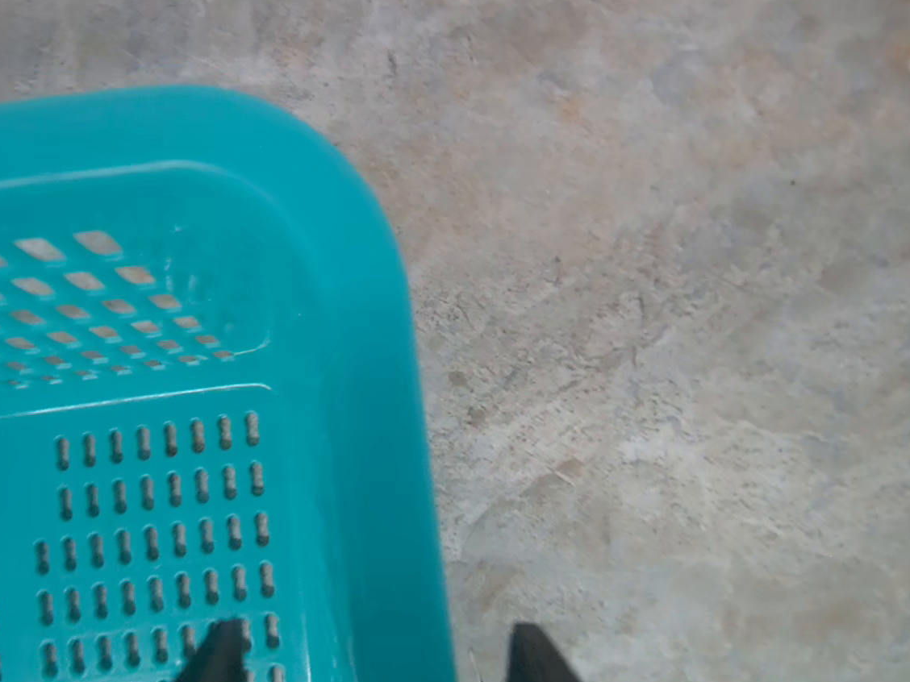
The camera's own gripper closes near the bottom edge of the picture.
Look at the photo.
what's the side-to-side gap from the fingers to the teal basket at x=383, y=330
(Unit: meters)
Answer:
left: 0.002 meters
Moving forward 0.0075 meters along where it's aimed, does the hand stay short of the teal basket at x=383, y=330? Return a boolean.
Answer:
true
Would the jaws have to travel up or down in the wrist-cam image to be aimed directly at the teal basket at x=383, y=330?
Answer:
up
